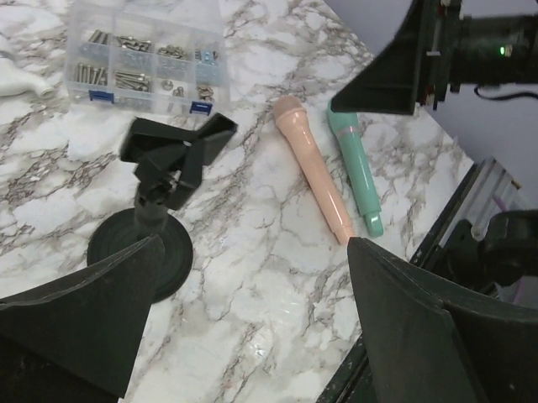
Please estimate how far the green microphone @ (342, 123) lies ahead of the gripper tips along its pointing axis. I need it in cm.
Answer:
about 35.6 cm
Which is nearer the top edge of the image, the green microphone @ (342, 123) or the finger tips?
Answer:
the green microphone @ (342, 123)
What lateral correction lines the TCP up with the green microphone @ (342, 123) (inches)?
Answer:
right 4.7 in
